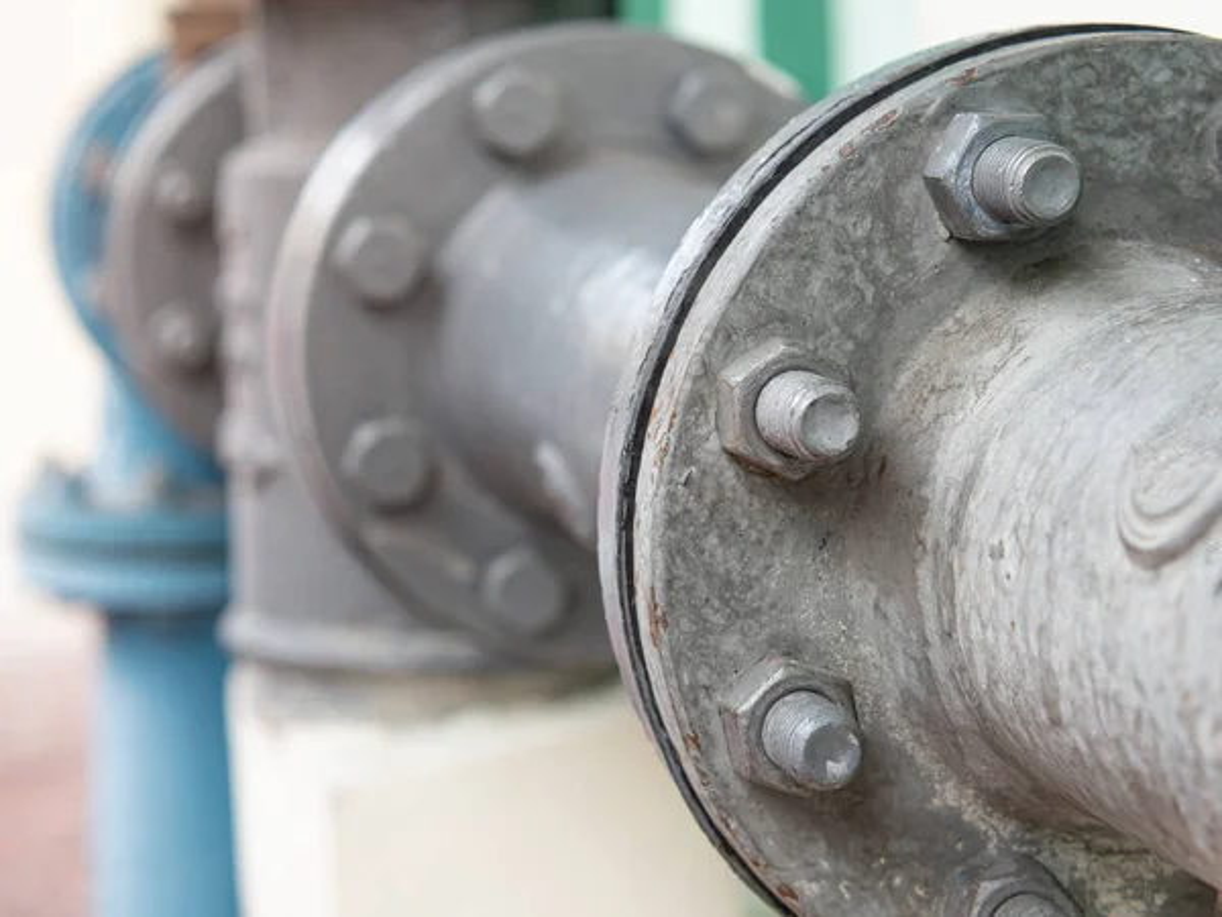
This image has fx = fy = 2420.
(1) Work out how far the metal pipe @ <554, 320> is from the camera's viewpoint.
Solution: 65.6 cm.
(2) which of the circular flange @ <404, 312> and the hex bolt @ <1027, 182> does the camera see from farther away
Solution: The circular flange.
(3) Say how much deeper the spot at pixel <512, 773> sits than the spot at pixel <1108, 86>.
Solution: 44.8 cm.
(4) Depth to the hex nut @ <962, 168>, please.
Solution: 45.4 cm.
